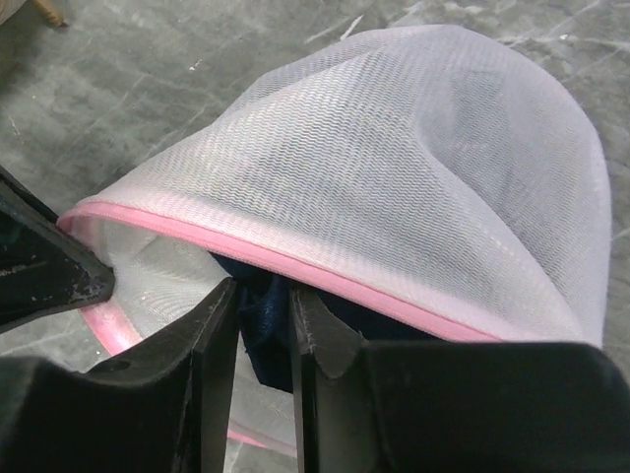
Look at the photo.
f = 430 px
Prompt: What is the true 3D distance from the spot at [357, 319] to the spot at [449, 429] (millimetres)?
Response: 112 millimetres.

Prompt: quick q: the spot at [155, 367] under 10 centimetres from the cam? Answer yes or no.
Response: Yes.

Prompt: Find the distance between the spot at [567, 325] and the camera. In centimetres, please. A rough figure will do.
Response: 14 centimetres.

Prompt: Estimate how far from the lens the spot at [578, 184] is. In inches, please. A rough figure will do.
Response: 7 inches.

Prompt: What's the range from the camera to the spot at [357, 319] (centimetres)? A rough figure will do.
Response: 14 centimetres.

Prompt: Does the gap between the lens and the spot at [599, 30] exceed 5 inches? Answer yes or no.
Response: Yes.

